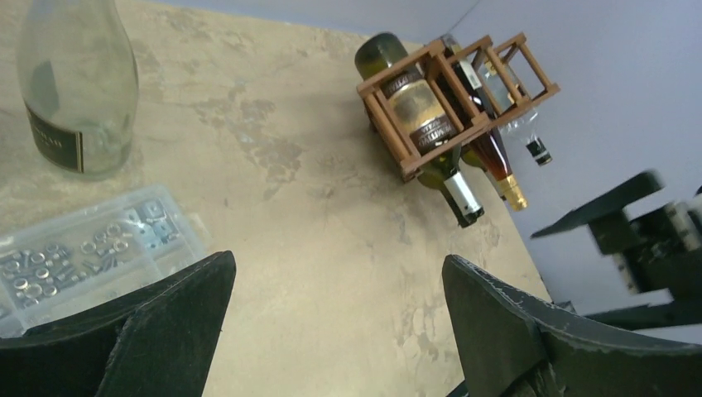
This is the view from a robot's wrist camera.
Horizontally, the label at <57, 141> is offset from the gripper to the left.
The fingertips would draw level with the label at <57, 141> after a forward move of 17.1 centimeters.
